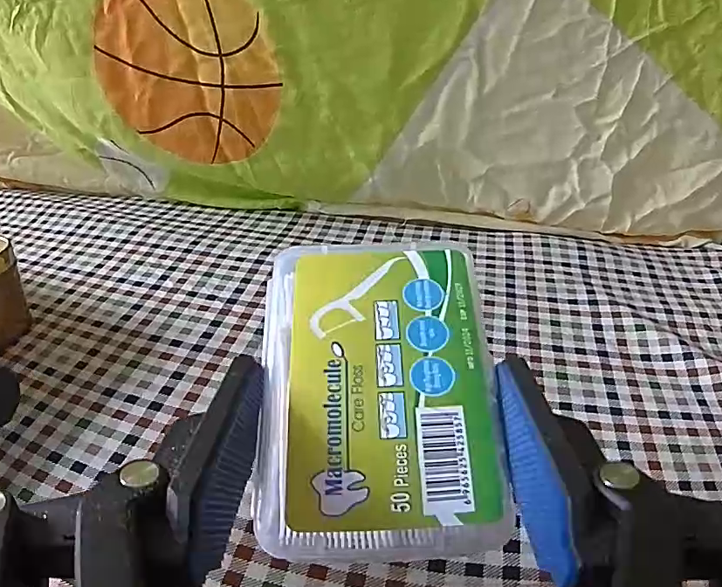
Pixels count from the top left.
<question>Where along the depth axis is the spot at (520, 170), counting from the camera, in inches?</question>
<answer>approximately 14.6 in</answer>
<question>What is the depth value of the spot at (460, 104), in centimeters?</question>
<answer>approximately 34.9 cm</answer>
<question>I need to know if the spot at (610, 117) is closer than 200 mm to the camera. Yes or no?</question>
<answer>no</answer>
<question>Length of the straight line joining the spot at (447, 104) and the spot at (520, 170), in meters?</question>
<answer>approximately 0.073 m</answer>
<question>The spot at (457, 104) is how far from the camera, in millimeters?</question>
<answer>approximately 350 mm</answer>
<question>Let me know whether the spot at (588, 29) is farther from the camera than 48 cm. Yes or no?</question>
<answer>no</answer>
